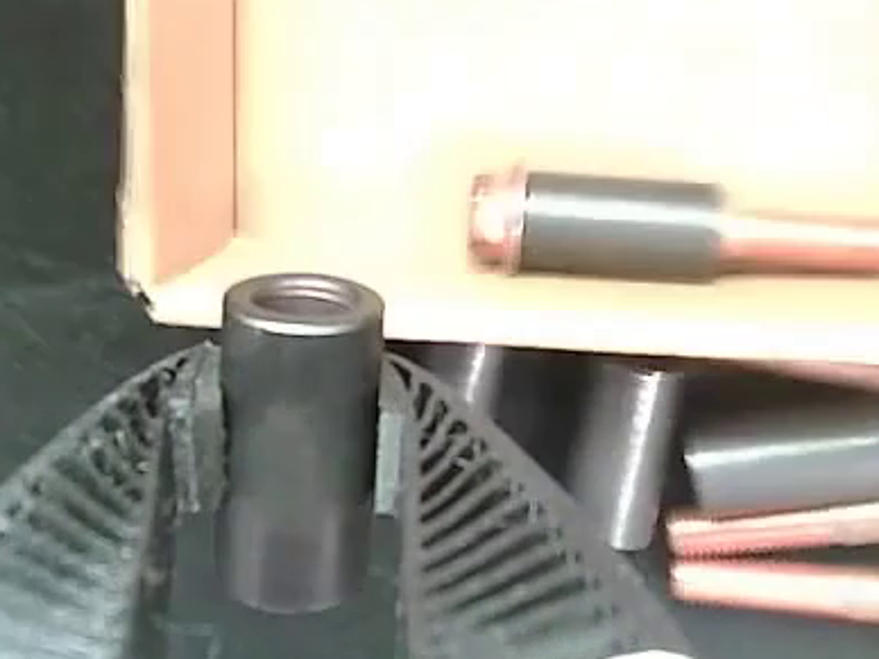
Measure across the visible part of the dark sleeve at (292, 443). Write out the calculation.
Real size ≈ 1.8 cm
Endpoints: (230, 441), (377, 446)
Apparent size = √((377 - 230)² + (446 - 441)²) = 147 px
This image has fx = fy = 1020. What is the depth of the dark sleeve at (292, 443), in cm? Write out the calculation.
Distance = focal length × real size / apparent size = 1020 × 1.8 / 147 = 12.5 cm
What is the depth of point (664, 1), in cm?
20.5
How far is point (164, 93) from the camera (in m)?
0.189
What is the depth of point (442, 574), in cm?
9.5
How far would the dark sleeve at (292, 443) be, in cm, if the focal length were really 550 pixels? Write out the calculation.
Distance = focal length × real size / apparent size = 550 × 1.8 / 147 = 6.7 cm
